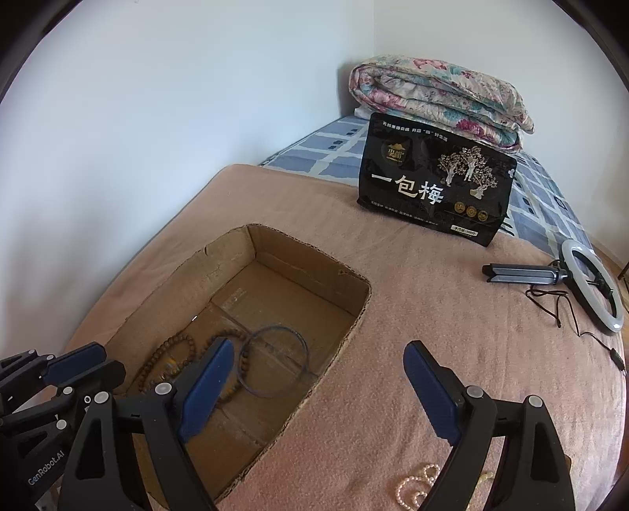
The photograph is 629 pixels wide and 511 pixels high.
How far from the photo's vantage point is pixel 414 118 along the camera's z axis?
740 millimetres

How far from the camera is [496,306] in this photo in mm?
254

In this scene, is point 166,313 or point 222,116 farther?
point 222,116

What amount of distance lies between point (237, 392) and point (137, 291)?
219 mm

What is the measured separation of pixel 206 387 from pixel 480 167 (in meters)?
0.391

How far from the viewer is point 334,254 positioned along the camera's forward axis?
1.040 ft

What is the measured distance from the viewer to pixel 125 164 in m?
0.262

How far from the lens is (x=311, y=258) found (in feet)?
0.796

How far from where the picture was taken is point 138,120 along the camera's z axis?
245 millimetres

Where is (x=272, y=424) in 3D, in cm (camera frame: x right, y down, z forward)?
(-3.9, 13.3, 18.1)

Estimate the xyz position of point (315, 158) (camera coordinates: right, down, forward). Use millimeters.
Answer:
(-3, -287, 557)

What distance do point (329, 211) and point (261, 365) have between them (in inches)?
10.01

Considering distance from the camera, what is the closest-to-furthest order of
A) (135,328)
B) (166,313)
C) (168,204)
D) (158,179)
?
(135,328), (166,313), (158,179), (168,204)

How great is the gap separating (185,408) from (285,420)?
5.88 inches

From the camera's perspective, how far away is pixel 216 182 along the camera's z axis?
17.01 inches

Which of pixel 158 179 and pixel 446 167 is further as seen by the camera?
pixel 158 179

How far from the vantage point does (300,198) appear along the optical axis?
0.396 m

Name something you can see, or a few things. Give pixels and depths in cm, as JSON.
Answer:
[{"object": "pink blanket", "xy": [413, 315], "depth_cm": 25.5}]
